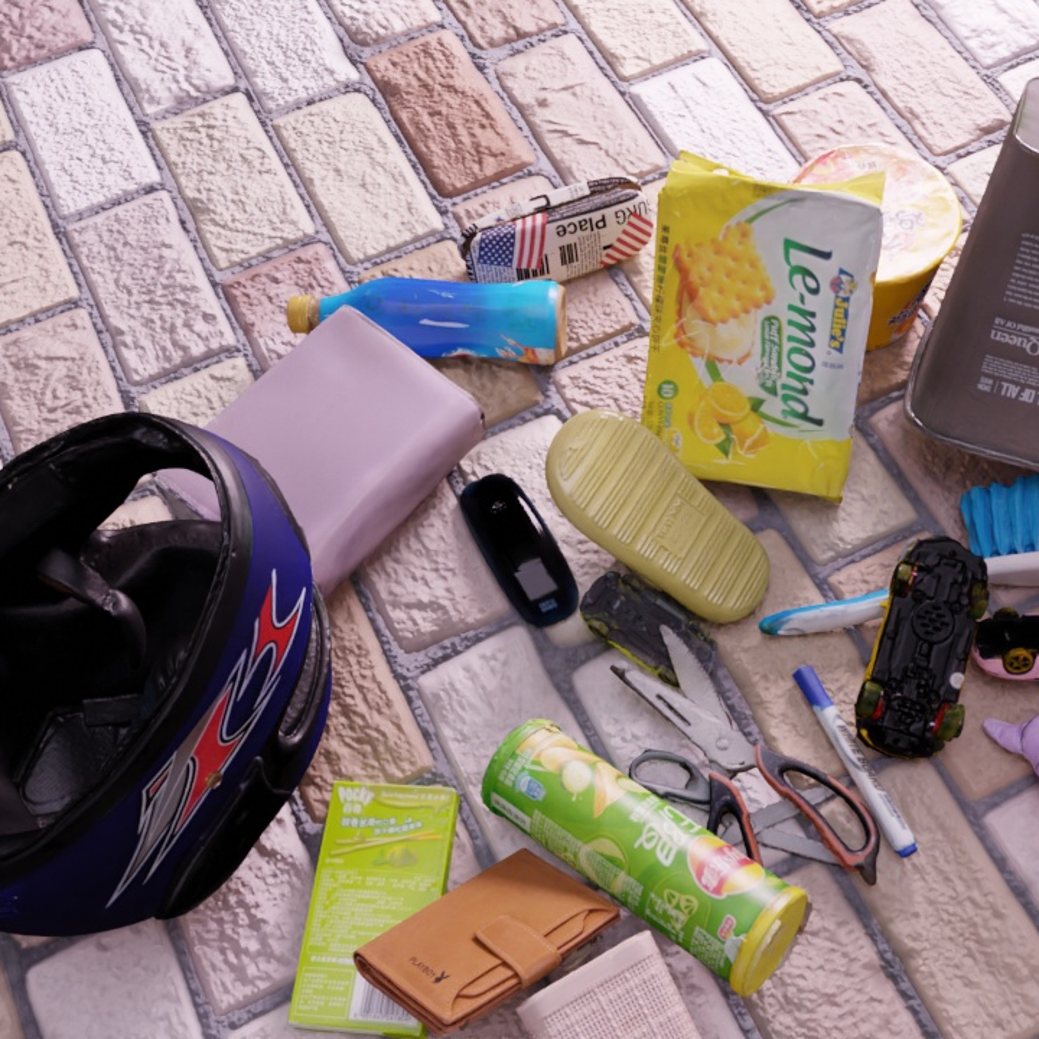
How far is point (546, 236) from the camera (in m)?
1.046
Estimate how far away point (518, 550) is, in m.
0.965
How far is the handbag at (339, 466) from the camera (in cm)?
96.8
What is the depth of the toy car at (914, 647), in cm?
90.8
